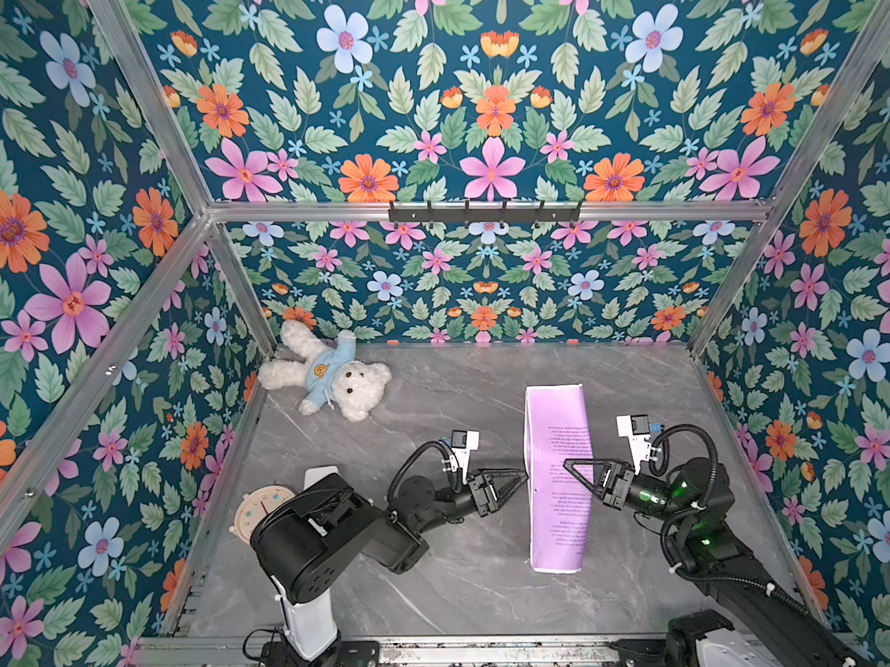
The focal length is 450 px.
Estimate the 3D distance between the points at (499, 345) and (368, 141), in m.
0.61
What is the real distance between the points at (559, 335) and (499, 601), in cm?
70.9
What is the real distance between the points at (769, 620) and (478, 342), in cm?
89.5
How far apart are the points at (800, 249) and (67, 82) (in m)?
1.28
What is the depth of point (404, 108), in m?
0.80
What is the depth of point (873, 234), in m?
0.74
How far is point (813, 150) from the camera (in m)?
0.83
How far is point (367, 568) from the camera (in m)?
0.86
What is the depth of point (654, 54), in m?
0.74
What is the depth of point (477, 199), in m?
0.95
